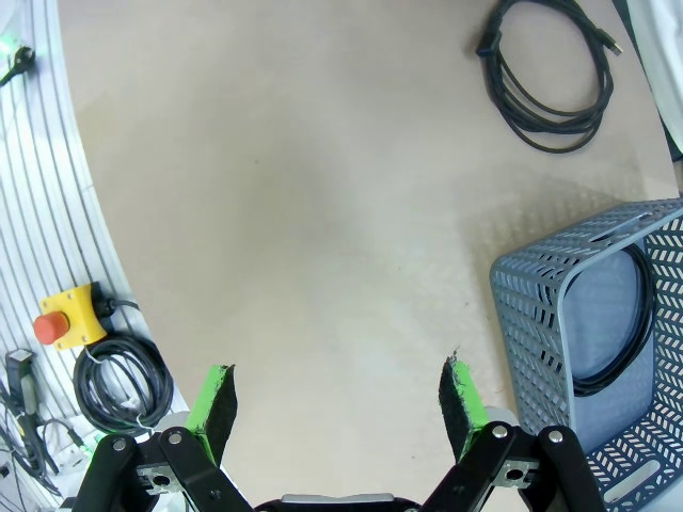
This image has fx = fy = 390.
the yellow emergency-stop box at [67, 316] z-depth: 39.8 cm
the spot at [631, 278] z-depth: 33.4 cm
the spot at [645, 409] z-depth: 36.2 cm
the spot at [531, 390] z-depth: 28.9 cm
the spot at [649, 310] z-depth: 33.0 cm
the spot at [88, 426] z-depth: 45.5 cm
